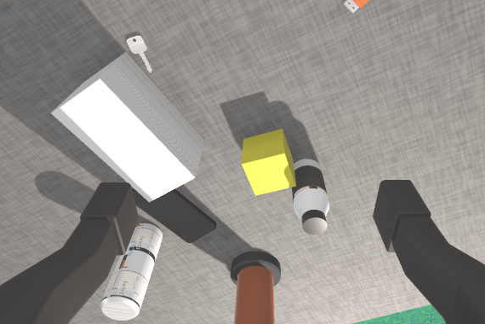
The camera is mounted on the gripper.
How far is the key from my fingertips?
0.345 m

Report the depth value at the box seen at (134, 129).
0.375 m

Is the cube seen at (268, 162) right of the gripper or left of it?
Right

